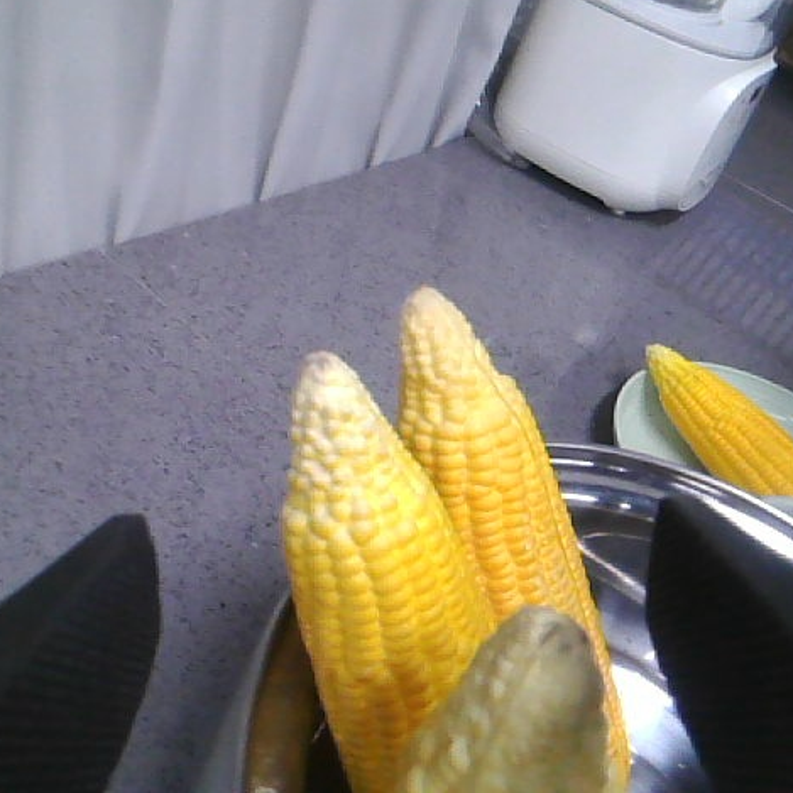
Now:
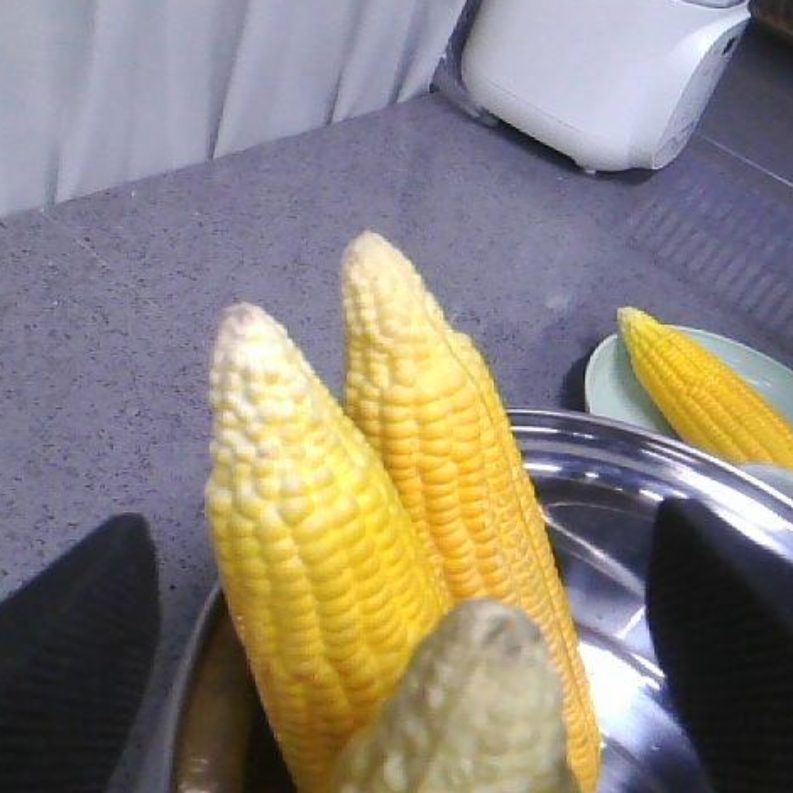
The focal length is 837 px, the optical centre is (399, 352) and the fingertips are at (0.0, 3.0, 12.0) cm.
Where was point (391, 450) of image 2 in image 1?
[442, 480]
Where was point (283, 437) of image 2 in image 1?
[354, 467]
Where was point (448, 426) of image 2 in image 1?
[494, 459]
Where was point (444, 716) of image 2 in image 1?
[505, 705]
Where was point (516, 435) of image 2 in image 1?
[554, 467]
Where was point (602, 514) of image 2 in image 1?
[633, 544]
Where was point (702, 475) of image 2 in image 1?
[728, 507]
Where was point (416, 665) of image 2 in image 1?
[481, 661]
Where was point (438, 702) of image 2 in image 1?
[500, 693]
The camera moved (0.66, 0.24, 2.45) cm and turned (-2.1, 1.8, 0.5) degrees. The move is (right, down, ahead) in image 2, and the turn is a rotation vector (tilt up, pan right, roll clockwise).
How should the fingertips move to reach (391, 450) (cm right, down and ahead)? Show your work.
In image 1: (442, 480)
Lens distortion: small
Without the rotation = (442, 480) rotated by (2.1, -1.8, -0.5) degrees = (416, 448)
Shift in x = 416 - 391 = 25 px
Pixels from centre = 416 - 399 = 17 px
Depth = (focal length * move right - pixels from centre * move ahead) / shift = (837 * 0.66 - 17 * 2.45) / 25 = (552.42 - 41.65) / 25 = 510.77 / 25 = 20.4 cm
Right of the camera = (x - centre x) * depth / focal length = (391 - 399) * 20.4 / 837 = -0.2 cm
Down from the camera = (y - centre y) * depth / focal length = (450 - 352) * 20.4 / 837 = 2.4 cm
From the fingertips = (right, down, depth) - fingertips = (-0.2, 2.4, 20.4) - (0.0, 3.0, 12.0) = (-0.2, -0.6, 8.4) cm
Is that point where the fingertips would close? no
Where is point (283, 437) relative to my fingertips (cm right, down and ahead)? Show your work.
In image 1: (354, 467)
Lens distortion: small
Without the rotation = (354, 467) rotated by (2.1, -1.8, -0.5) degrees = (329, 437)
Shift in x = 329 - 283 = 46 px
Pixels from centre = 329 - 399 = -70 px
Depth = (focal length * move right - pixels from centre * move ahead) / shift = (837 * 0.66 - (-70) * 2.45) / 46 = (552.42 - (-171.5)) / 46 = 723.92 / 46 = 15.7 cm
Right of the camera = (x - centre x) * depth / focal length = (283 - 399) * 15.7 / 837 = -2.2 cm
Down from the camera = (y - centre y) * depth / focal length = (437 - 352) * 15.7 / 837 = 1.6 cm
From the fingertips = (right, down, depth) - fingertips = (-2.2, 1.6, 15.7) - (0.0, 3.0, 12.0) = (-2.2, -1.4, 3.7) cm
Is that point where the fingertips would close? no
